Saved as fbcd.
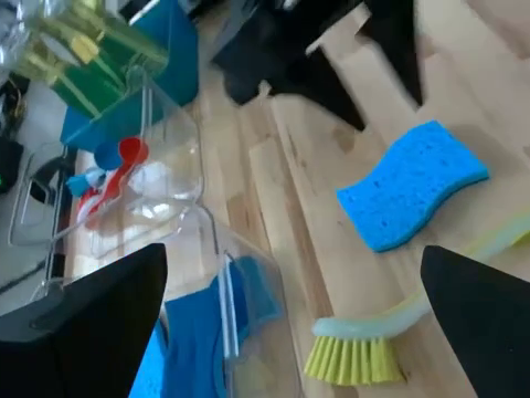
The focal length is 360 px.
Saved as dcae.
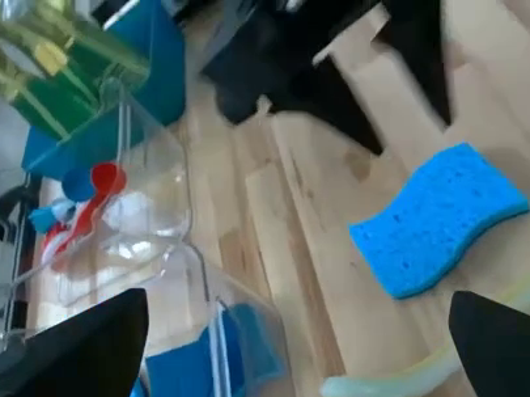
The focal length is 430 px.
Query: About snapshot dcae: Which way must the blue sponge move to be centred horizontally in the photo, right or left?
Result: left
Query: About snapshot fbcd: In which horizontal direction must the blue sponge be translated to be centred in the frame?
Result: left
